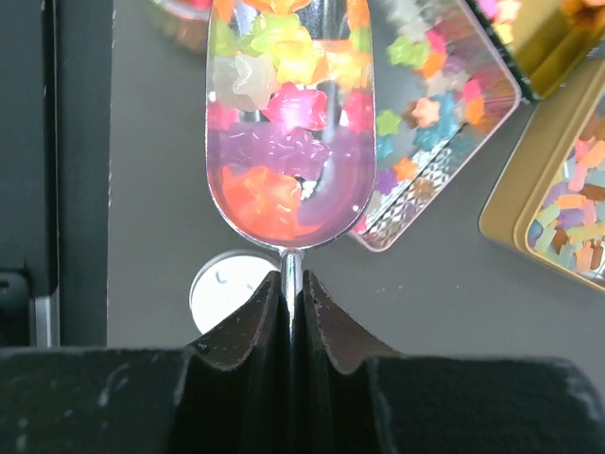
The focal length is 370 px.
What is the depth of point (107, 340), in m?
0.305
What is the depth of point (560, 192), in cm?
37.5
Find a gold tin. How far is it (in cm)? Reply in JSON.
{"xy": [534, 169], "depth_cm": 32.8}
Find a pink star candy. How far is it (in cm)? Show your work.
Location: (295, 108)
Endpoints: (279, 91), (322, 128)
Size in the image = √((322 - 279)² + (128 - 91)²) = 57 px
Real size ≈ 1.6 cm
Distance from the camera = focal length × real size / size in the image = 370 × 1.6 / 57 = 10.4 cm
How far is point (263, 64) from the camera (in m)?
0.106
